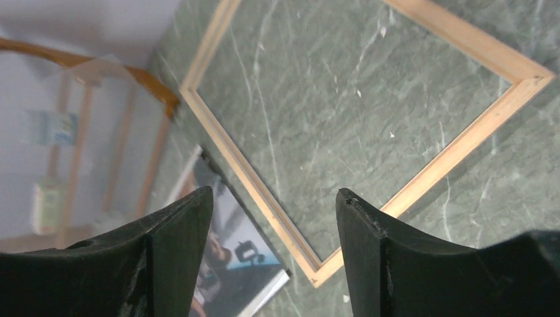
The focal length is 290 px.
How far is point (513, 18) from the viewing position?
10.33 inches

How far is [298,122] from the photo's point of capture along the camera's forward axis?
415 mm

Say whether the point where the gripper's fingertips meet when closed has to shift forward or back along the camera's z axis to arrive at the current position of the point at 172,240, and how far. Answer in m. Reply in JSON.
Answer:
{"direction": "back", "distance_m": 0.053}

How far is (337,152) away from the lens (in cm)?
37.6

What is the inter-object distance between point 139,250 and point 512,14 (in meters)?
0.35

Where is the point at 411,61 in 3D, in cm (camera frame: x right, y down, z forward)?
(14.1, -10.7, 31.8)

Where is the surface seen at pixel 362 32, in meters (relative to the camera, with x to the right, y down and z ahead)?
(0.095, -0.154, 0.352)

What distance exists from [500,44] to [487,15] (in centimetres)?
3.5

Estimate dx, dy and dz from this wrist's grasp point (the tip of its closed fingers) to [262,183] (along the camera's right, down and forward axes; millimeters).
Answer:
(-30, 23, 309)

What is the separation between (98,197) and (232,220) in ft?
1.42

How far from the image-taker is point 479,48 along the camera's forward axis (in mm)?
278

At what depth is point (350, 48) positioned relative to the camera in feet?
1.19

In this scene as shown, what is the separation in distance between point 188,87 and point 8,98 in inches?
14.75

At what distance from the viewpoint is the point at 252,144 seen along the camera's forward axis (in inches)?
18.56

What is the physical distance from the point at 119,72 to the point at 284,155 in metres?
0.39

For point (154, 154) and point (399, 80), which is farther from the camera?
point (154, 154)

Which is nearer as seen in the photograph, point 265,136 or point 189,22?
point 265,136

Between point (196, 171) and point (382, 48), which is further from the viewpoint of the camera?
point (196, 171)

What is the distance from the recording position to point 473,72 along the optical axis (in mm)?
282

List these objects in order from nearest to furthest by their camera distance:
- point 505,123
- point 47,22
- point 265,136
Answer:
point 505,123
point 265,136
point 47,22

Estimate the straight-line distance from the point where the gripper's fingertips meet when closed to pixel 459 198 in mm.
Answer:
234

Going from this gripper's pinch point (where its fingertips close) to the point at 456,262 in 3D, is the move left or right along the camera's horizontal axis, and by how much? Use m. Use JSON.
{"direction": "right", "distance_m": 0.033}

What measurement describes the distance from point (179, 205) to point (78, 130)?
0.58 m

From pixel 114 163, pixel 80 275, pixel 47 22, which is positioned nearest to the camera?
pixel 80 275

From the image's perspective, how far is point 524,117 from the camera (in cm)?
25.9

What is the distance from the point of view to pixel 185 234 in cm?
10.8

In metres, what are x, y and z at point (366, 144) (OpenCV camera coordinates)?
(0.100, -0.016, 0.352)
